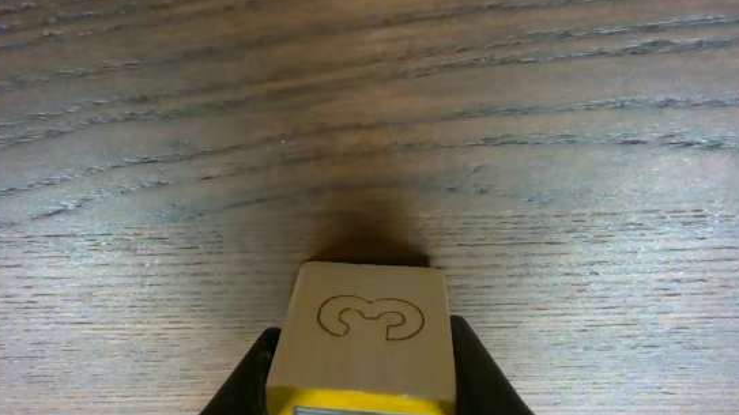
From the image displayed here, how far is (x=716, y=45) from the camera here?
0.232ft

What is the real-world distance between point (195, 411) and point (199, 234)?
62mm

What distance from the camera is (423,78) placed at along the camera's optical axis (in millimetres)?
73

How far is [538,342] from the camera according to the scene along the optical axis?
0.11 meters

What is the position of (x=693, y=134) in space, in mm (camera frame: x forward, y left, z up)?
(79, -57, 13)

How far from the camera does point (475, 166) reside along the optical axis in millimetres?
82

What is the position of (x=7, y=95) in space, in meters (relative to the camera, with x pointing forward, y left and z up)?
(0.073, 0.063, 0.019)

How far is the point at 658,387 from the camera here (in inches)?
4.57

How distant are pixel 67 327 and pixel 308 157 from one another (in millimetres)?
76

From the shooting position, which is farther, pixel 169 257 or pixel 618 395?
pixel 618 395

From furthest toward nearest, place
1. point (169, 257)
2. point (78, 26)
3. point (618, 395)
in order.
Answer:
point (618, 395), point (169, 257), point (78, 26)

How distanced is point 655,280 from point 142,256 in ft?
0.36

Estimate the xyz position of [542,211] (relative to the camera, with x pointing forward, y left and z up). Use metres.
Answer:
(0.087, -0.033, -0.001)

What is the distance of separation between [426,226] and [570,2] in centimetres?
4.6

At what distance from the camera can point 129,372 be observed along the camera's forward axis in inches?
4.42

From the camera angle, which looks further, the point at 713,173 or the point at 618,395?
the point at 618,395

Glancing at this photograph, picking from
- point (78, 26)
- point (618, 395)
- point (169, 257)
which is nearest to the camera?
point (78, 26)

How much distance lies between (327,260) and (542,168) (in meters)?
0.05

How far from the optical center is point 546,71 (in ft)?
0.24

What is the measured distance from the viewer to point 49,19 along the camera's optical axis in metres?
0.07

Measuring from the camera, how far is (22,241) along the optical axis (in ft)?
0.30
